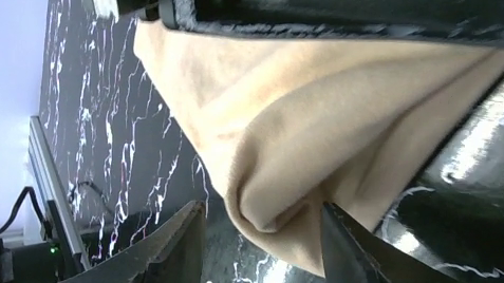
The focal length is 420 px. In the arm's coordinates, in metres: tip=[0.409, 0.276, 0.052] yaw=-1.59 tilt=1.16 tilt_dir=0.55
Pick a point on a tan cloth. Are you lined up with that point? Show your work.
Tan cloth: pixel (296, 125)
Where the gripper would land if lowered straight down: (261, 210)
Error right in the picture ≈ 0.015 m
Error up in the picture ≈ 0.029 m
Picture right, in the arm's axes = (cos(yaw), sin(yaw)) = (cos(-1.59), sin(-1.59)) = (-0.019, -1.000)
Picture up, in the arm's axes = (-sin(yaw), cos(yaw)) = (1.000, -0.019)
Move = error right × picture right + error up × picture up = 0.015 × (-0.019, -1.000) + 0.029 × (1.000, -0.019) = (0.029, -0.016) m
Goal = tip + move = (0.409, 0.276) + (0.029, -0.016) = (0.438, 0.260) m
Length of the move = √(0.029² + (-0.016)²) = 0.033 m
Lined up (within 0.02 m)? 0.033 ≥ 0.02, so no
